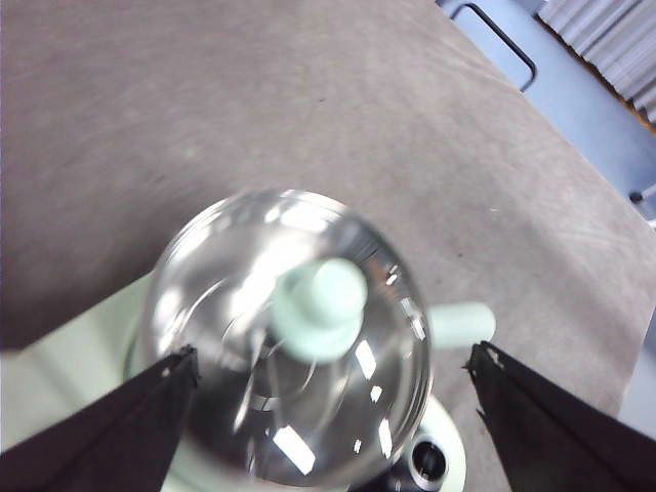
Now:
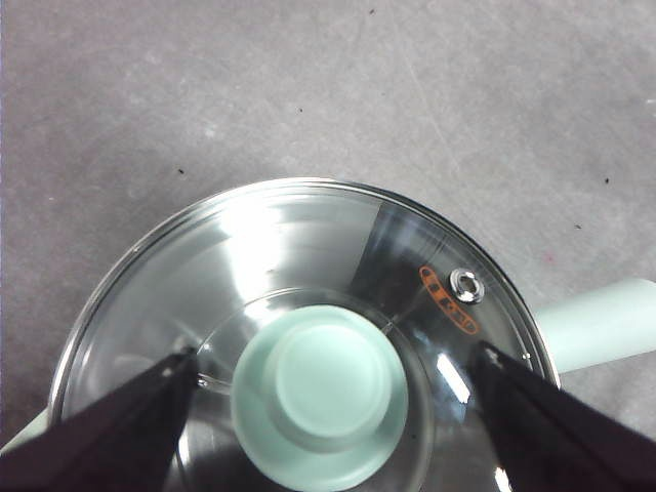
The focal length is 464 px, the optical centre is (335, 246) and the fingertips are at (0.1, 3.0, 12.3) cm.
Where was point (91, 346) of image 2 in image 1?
[180, 264]
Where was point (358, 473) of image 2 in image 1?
[338, 348]
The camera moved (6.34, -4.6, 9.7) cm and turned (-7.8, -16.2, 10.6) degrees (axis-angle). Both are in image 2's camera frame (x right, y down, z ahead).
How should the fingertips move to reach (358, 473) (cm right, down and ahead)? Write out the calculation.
Same point in image 1: (338, 348)
Lens distortion: small
Corrected for the turn = (338, 348) rotated by (7.8, 16.2, -10.6) degrees = (485, 272)
Disparity in y = 272 − 473 = -201 px
Pixels from centre = 272 − 246 = 26 px
Depth = (focal length × move down − pixels from centre × move ahead) / disparity = (464 × (-4.6) − 26 × 9.7) / (-201) = (-2134.4 − 252.2) / (-201) = -2386.6 / (-201) = 11.9 cm
Right of the camera = (x − centre x) × depth / focal length = (358 − 335) × 11.9 / 464 = 0.6 cm
Down from the camera = (y − centre y) × depth / focal length = (473 − 246) × 11.9 / 464 = 5.8 cm
From the fingertips = (right, down, depth) − fingertips = (0.6, 5.8, 11.9) − (0.1, 3.0, 12.3) = (0.5, 2.8, -0.4) cm
Is that point where the fingertips would close? no
